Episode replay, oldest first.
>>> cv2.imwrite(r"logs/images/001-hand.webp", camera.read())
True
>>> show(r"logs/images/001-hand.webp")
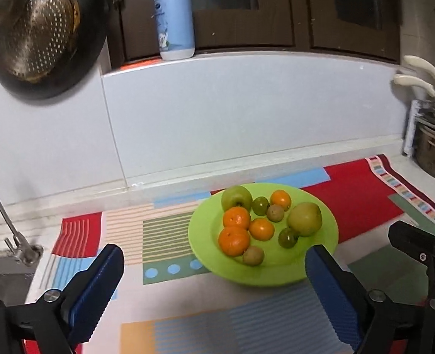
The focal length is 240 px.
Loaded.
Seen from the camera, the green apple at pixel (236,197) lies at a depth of 36 cm.
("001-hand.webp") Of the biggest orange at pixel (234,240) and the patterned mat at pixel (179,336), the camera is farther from the biggest orange.
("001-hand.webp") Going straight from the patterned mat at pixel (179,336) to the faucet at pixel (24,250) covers 32 cm.
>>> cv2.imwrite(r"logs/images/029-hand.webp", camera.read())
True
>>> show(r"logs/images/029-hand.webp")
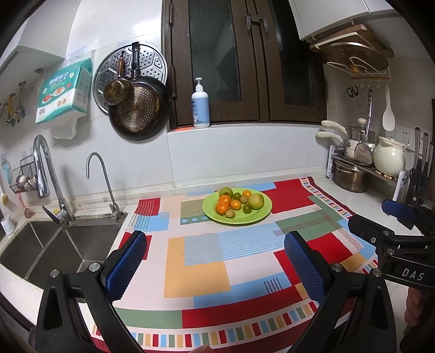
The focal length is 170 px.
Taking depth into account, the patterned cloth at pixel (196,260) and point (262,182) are 43 cm apart.
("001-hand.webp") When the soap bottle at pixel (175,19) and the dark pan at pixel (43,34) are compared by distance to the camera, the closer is the dark pan.
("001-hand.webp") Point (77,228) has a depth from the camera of 36 cm.
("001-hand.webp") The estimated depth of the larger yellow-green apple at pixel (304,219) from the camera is 30 cm.
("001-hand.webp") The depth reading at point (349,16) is 41 cm.
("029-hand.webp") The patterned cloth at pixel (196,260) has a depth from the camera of 34 cm.
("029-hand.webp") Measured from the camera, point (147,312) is 21 cm away.
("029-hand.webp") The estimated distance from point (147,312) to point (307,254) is 29 cm.
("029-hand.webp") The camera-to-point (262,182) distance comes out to 65 cm.
